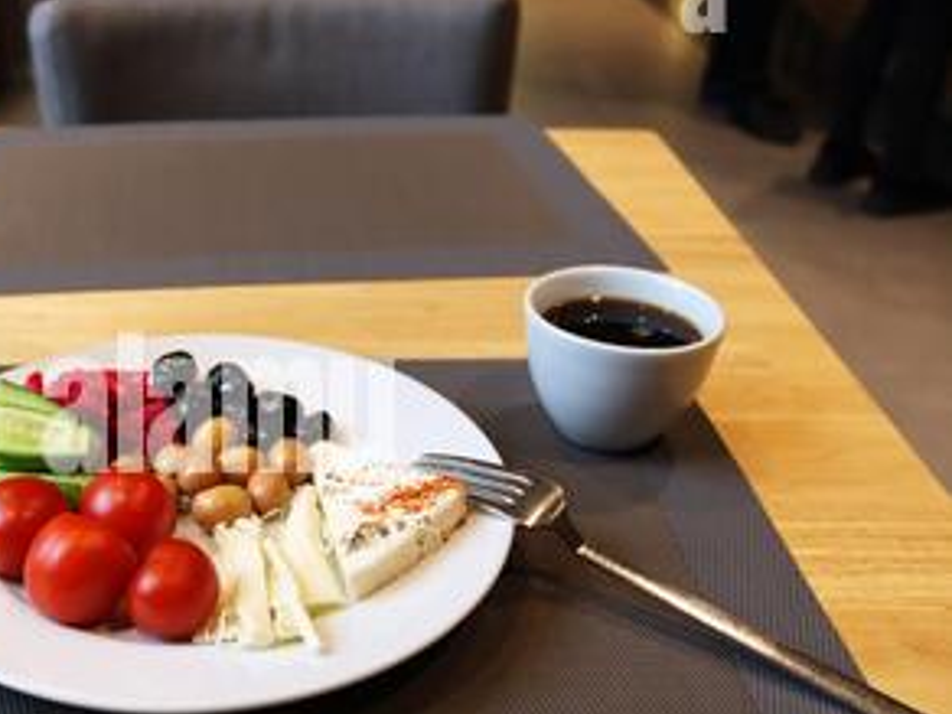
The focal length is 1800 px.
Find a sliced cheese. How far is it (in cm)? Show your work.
Pixel: (383, 516)
Endpoints: (317, 490), (445, 539)
Span in the image = √((445 - 317)² + (539 - 490)²) = 137 px
Physical span ≈ 4.9 cm
Depth = focal length × physical span / span in the image = 1800 × 4.9 / 137 = 64.4 cm
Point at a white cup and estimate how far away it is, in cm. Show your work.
Pixel: (611, 370)
Endpoints: (533, 379), (725, 327)
Span in the image = √((725 - 533)² + (379 - 327)²) = 199 px
Physical span ≈ 7.9 cm
Depth = focal length × physical span / span in the image = 1800 × 7.9 / 199 = 71.5 cm
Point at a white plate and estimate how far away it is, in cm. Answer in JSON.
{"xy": [138, 663], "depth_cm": 60.7}
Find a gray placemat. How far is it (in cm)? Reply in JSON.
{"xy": [255, 210], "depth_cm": 95.4}
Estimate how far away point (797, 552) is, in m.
0.68
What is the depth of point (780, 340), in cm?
81.7
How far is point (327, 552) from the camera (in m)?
0.64
